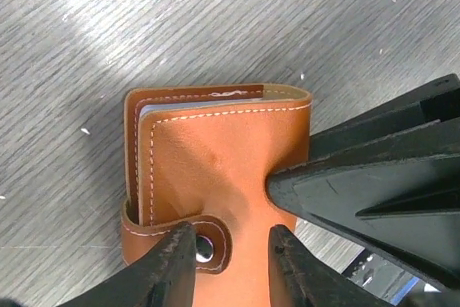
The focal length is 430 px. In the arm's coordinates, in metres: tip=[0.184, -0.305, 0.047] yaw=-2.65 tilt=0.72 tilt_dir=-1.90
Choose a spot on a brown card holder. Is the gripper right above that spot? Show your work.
Brown card holder: pixel (210, 135)
Where the gripper would land: (222, 222)
Error right in the picture ~ -0.002 m
Error up in the picture ~ 0.030 m
Picture right, in the arm's axes = (cos(yaw), sin(yaw)) = (cos(-2.65), sin(-2.65)) = (-0.882, -0.472)
Picture up, in the arm's axes = (-sin(yaw), cos(yaw)) = (0.472, -0.882)
Move = error right * picture right + error up * picture up = -0.002 * (-0.882, -0.472) + 0.030 * (0.472, -0.882) = (0.016, -0.026) m
Target = tip + move = (0.184, -0.305) + (0.016, -0.026) = (0.200, -0.331) m
Distance to move = sqrt(0.016**2 + (-0.026)**2) = 0.031 m
Lined up (within 0.02 m)? 0.031 >= 0.02, so no
